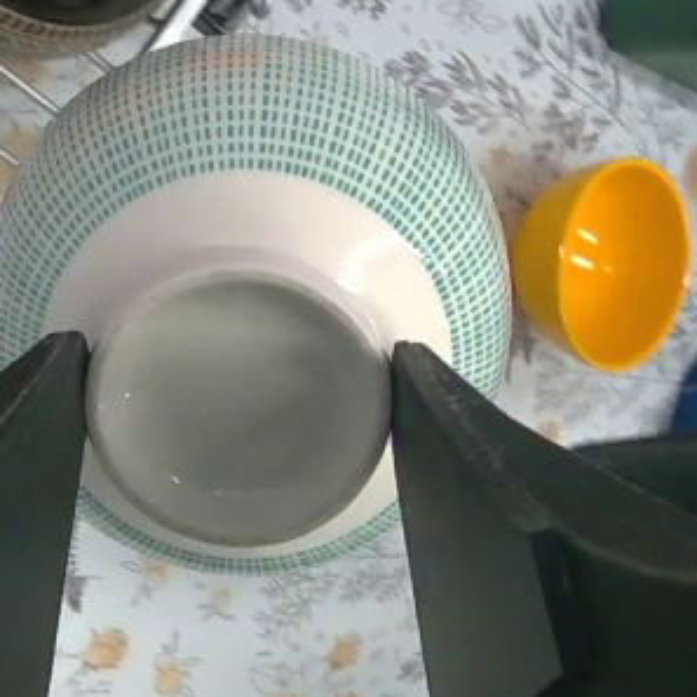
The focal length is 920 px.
**Question:** Quick check: width of the whitish green-patterned bowl located at column 249, row 217?
**Answer:** Close to 7.5 centimeters.

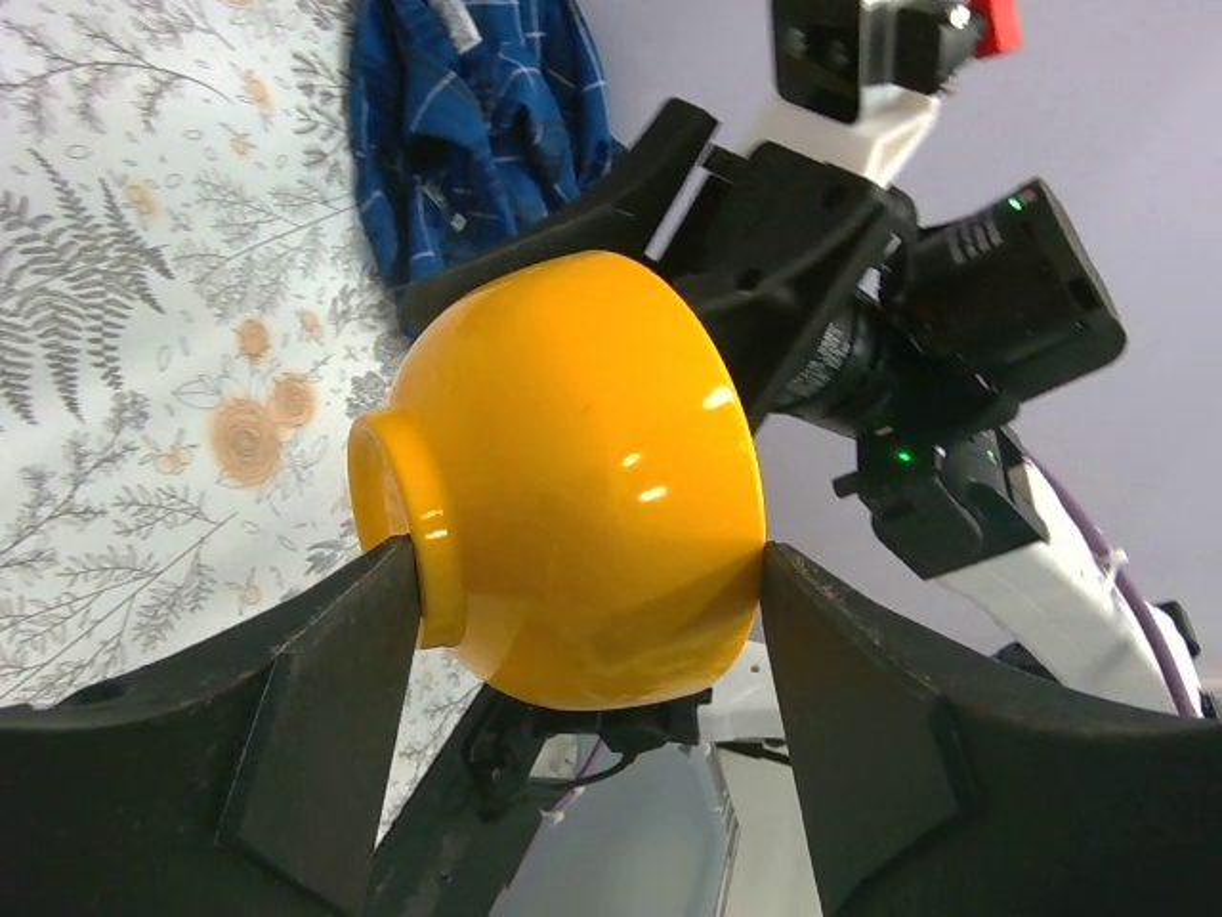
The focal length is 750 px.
**Question:** Quick check: width of the yellow-orange bowl located at column 558, row 449?
**Answer:** Close to 6.8 centimeters.

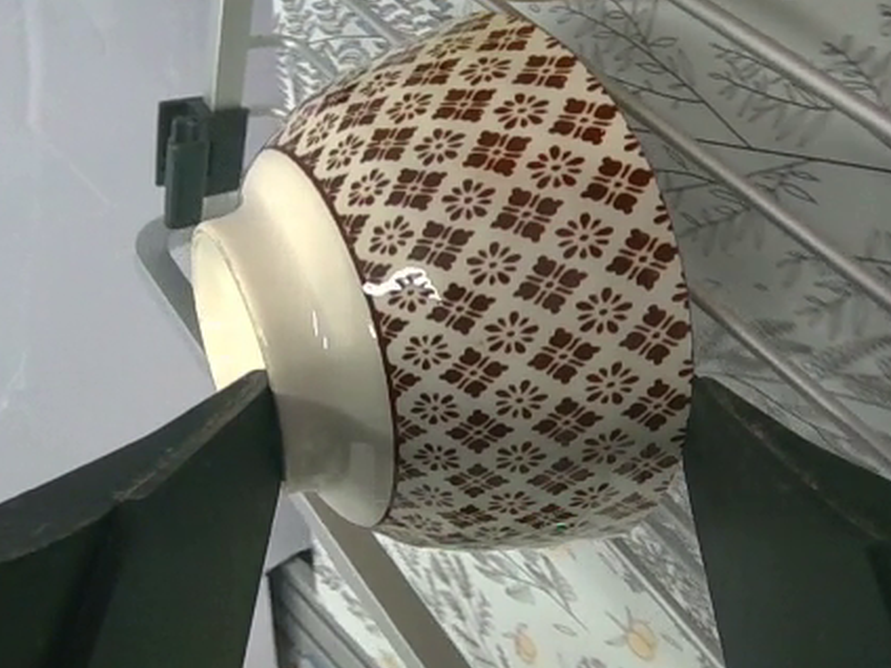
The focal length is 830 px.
**Question:** Quick check: width of the patterned bowl located at column 448, row 272?
**Answer:** Close to 6.7 centimeters.

